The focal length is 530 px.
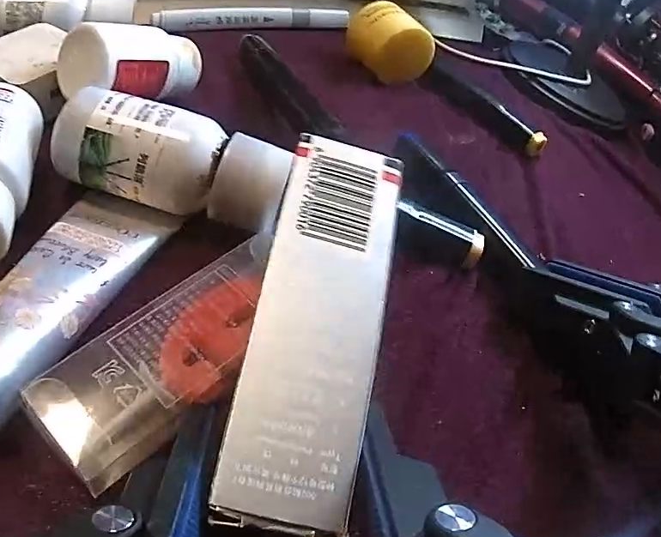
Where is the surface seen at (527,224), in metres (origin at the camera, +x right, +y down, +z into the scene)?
(0.088, -0.020, 0.223)

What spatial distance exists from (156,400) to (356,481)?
0.175ft

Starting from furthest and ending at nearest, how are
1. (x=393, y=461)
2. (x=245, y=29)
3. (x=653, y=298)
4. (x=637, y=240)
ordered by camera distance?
1. (x=245, y=29)
2. (x=637, y=240)
3. (x=653, y=298)
4. (x=393, y=461)

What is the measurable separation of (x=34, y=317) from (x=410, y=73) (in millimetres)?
231

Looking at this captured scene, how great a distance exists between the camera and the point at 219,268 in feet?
0.48

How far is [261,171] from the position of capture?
0.15 m

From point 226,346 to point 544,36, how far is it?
1.332 feet

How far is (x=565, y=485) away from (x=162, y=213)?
0.509 ft

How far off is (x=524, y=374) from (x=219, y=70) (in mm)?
192

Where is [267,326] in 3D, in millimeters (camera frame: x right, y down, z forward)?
(-13, 12, 104)

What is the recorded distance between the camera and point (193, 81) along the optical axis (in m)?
0.21

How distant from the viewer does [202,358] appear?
0.423 ft

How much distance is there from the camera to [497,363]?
0.17 metres

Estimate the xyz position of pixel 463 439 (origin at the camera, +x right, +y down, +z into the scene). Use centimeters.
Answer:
(3.9, 4.9, 14.4)

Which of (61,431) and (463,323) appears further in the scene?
(463,323)

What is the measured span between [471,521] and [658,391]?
0.214 feet

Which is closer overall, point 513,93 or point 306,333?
point 306,333

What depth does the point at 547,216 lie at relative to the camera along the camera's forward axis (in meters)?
0.23

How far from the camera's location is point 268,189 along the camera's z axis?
15.5cm

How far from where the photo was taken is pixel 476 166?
241mm

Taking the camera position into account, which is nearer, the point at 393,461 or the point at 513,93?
the point at 393,461

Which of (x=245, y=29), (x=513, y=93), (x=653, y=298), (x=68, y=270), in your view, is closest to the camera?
(x=68, y=270)

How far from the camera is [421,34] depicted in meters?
0.26
